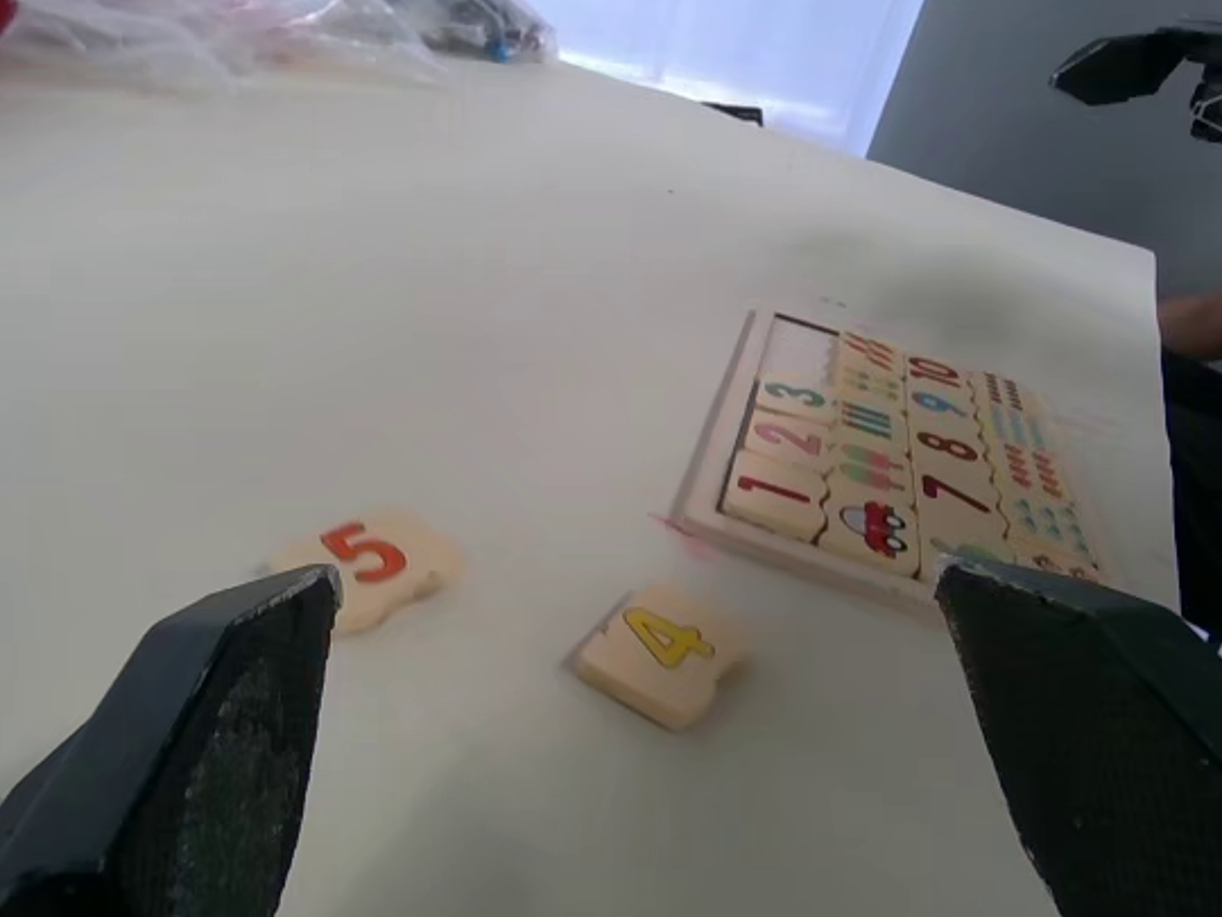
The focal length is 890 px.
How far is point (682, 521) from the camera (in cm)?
23.7
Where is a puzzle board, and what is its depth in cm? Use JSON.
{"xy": [856, 463], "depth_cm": 28.2}
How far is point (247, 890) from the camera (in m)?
0.07
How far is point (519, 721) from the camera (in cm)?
16.8
